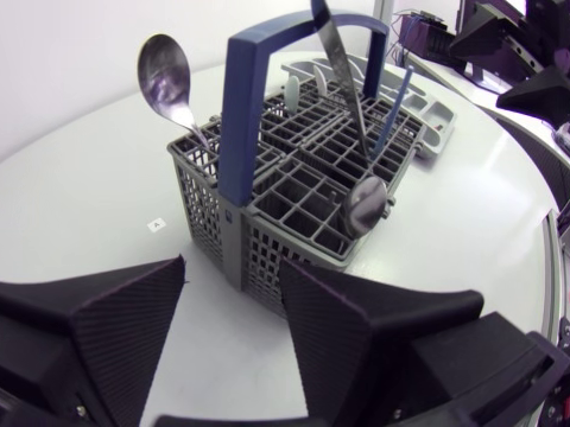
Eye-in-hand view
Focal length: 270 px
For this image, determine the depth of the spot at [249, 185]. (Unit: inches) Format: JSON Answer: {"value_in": 5.6}
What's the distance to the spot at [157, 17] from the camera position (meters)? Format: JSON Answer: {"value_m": 0.422}
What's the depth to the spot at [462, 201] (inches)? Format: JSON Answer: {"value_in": 14.6}
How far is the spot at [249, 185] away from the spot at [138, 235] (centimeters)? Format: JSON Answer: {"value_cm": 18.6}
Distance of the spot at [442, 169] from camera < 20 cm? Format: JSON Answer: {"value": false}
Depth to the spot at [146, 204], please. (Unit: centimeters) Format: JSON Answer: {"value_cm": 28.9}
